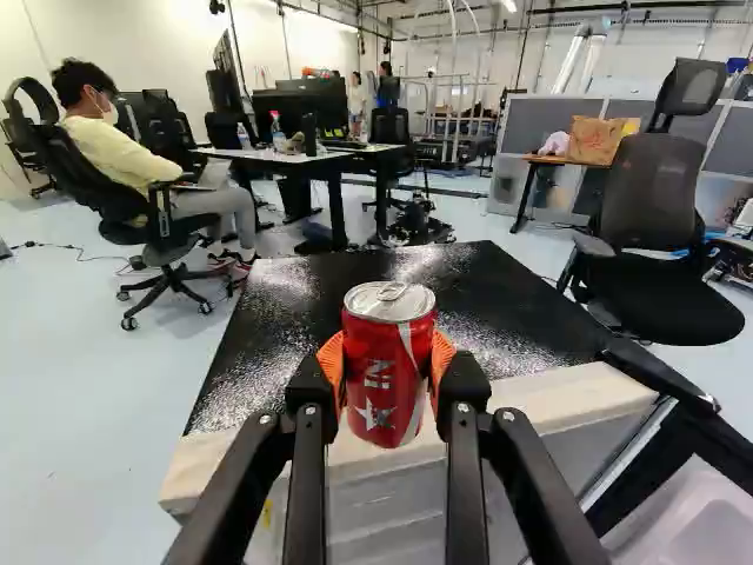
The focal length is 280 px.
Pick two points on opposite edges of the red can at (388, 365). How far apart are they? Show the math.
True span ≈ 10.8 cm
Edge pixels: (388, 281), (388, 447)
Apparent span = 447 - 281 = 166 px
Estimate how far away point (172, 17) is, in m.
4.555
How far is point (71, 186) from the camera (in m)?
1.189
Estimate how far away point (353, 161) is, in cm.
189.4
